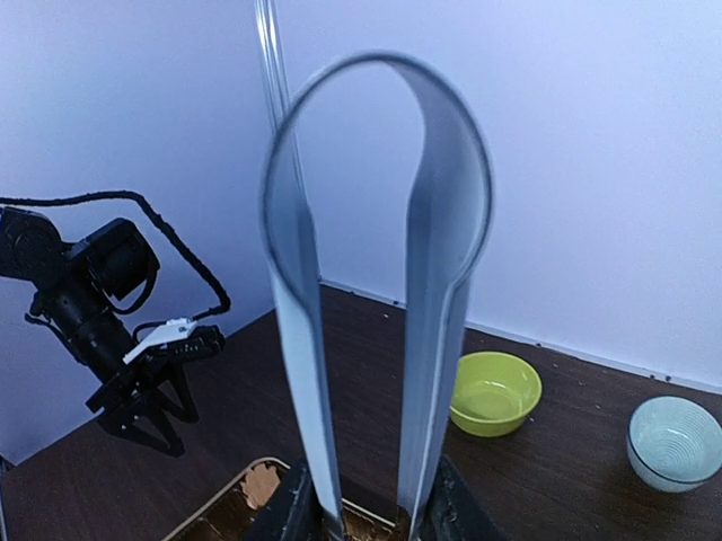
1. Distance of the spot at <149, 505> from the lens? Round it.
32 centimetres
2. Work out how far the spot at <606, 345> is from the camera's viewpoint. Round it.
46 centimetres
3. The spot at <551, 480> and the spot at <70, 441>: distance? Round it.
63 centimetres
4. Depth check: is the spot at <551, 480> in front of the spot at <476, 301> from the camera's point of view? Answer yes or no.
Yes
